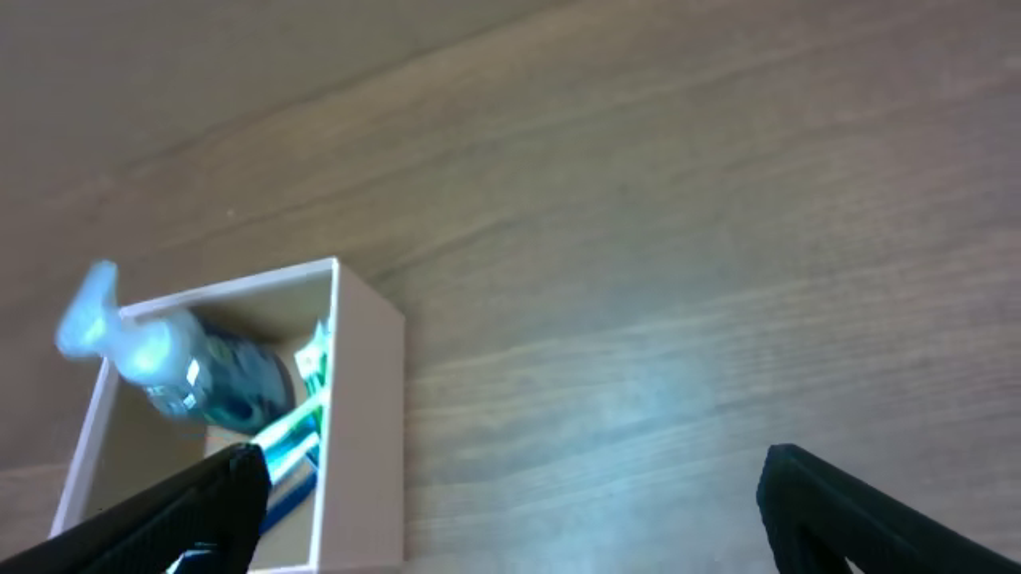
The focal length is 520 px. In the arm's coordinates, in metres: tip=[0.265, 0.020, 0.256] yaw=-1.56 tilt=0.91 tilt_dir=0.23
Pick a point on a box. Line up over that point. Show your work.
Box: pixel (342, 533)
Going straight down, the gripper lands at: (615, 518)
Error right in the image ≈ -0.143 m
Error up in the image ≈ -0.010 m
Image right, in the arm's axes = (cos(yaw), sin(yaw)) = (cos(-1.56), sin(-1.56)) = (0.011, -1.000)
Image up, in the arm's axes = (-sin(yaw), cos(yaw)) = (1.000, 0.011)
Move = error right × image right + error up × image up = -0.143 × (0.011, -1.000) + (-0.010) × (1.000, 0.011) = (-0.012, 0.143) m
Target = tip + move = (0.265, 0.020) + (-0.012, 0.143) = (0.253, 0.163) m
Distance to move = √((-0.012)² + 0.143²) = 0.144 m
Lined up to begin with (within 0.02 m)? 0.144 ≥ 0.02, so no
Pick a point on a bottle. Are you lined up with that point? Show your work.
Bottle: pixel (211, 377)
Going straight down, the gripper lands at: (615, 518)
Error right in the image ≈ -0.253 m
Error up in the image ≈ 0.083 m
Image right, in the arm's axes = (cos(yaw), sin(yaw)) = (cos(-1.56), sin(-1.56)) = (0.011, -1.000)
Image up, in the arm's axes = (-sin(yaw), cos(yaw)) = (1.000, 0.011)
Move = error right × image right + error up × image up = -0.253 × (0.011, -1.000) + 0.083 × (1.000, 0.011) = (0.080, 0.254) m
Target = tip + move = (0.265, 0.020) + (0.080, 0.254) = (0.345, 0.274) m
Distance to move = √(0.080² + 0.254²) = 0.266 m
Lined up (within 0.02 m)? 0.266 ≥ 0.02, so no
